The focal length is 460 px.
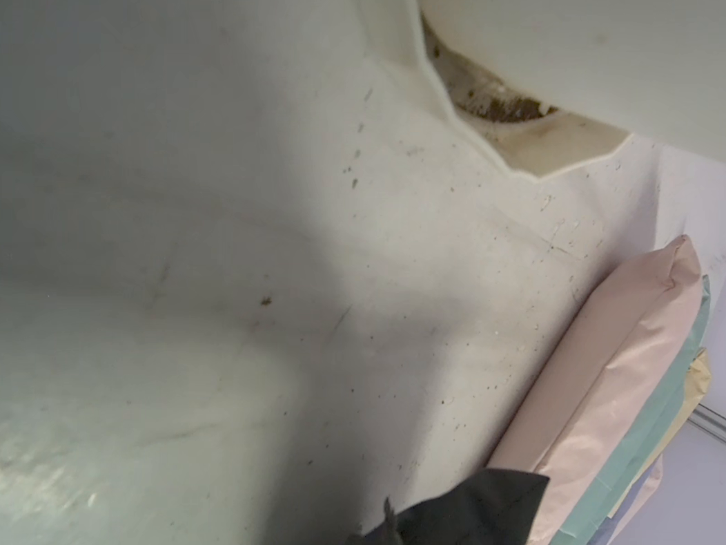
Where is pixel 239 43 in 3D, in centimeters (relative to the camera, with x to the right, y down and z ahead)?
(-1.9, -3.4, 7.7)

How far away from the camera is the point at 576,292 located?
221mm

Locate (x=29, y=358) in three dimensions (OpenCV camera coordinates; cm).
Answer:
(-5.2, 1.3, 7.5)

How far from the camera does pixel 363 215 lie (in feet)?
0.358

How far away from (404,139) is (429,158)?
1.1 cm

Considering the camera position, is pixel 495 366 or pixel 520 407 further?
pixel 520 407

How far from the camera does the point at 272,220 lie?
0.093 meters

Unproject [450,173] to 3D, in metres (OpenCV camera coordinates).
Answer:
(0.023, -0.024, 0.123)

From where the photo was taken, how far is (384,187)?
110 mm

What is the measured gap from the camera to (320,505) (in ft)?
0.490

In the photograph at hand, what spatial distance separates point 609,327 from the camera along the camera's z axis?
210 mm

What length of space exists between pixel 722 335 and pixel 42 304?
0.807 meters

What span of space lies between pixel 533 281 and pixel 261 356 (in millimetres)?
120

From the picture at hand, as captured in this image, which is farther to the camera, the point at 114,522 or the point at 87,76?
the point at 114,522

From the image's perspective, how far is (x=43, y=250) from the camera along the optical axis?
7.0 cm

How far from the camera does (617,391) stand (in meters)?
0.201

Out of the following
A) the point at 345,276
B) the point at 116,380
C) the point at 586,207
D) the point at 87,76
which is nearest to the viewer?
the point at 87,76

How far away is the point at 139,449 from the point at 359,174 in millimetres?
70

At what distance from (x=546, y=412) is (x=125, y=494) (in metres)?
0.180

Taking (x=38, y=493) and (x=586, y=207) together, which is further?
(x=586, y=207)

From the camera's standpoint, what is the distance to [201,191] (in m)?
0.082

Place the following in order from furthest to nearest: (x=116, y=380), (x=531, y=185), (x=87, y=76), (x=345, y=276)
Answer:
1. (x=531, y=185)
2. (x=345, y=276)
3. (x=116, y=380)
4. (x=87, y=76)

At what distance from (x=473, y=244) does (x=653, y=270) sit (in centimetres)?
11.8
